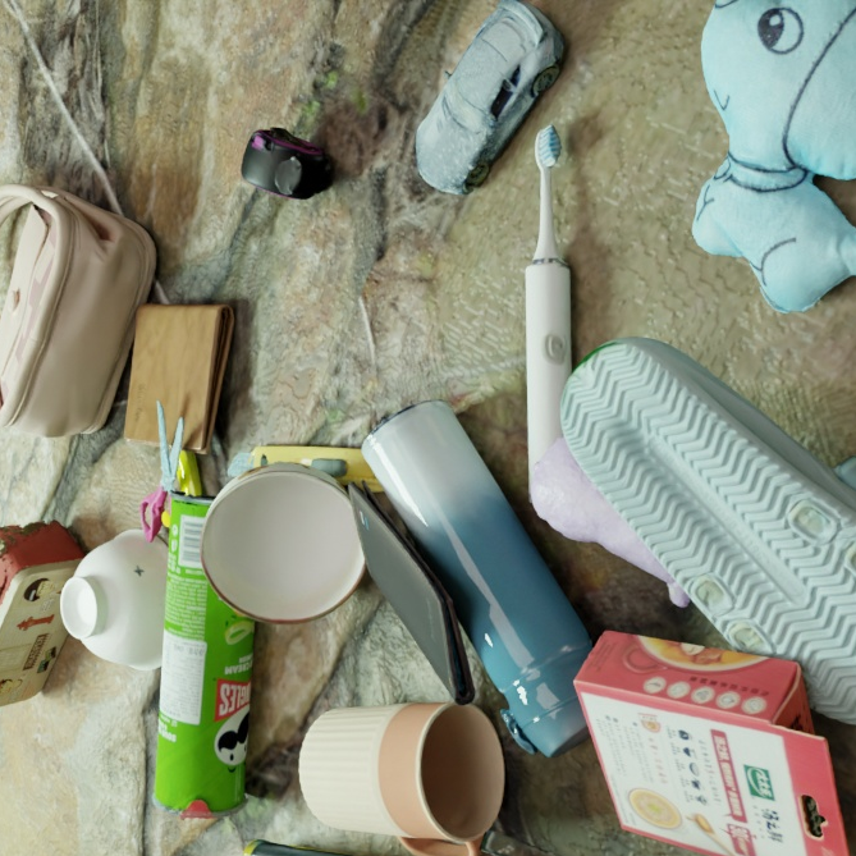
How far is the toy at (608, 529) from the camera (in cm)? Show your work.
Edge pixels: (551, 444), (681, 608)
Actual span parallel to the image plane ~ 11.5 cm
Apparent span = sqrt((681 - 551)**2 + (608 - 444)**2) = 209 px
Focal length ~ 1170 px
Distance = focal length * actual span / apparent span = 1170 * 11.5 / 209 = 64.4 cm
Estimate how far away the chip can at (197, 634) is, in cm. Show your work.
Edge pixels: (207, 498), (194, 815)
Actual span parallel to the image plane ~ 23.5 cm
Apparent span = sqrt((207 - 194)**2 + (815 - 498)**2) = 317 px
Distance = focal length * actual span / apparent span = 1170 * 23.5 / 317 = 86.7 cm
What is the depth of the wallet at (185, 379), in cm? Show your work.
Edge pixels: (216, 304), (197, 453)
Actual span parallel to the image plane ~ 11.8 cm
Apparent span = sqrt((216 - 197)**2 + (453 - 304)**2) = 150 px
Distance = focal length * actual span / apparent span = 1170 * 11.8 / 150 = 92.0 cm
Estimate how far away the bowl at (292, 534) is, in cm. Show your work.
Edge pixels: (200, 549), (362, 549)
Actual span parallel to the image plane ~ 11.1 cm
Apparent span = 362 - 200 = 162 px
Distance = focal length * actual span / apparent span = 1170 * 11.1 / 162 = 80.2 cm
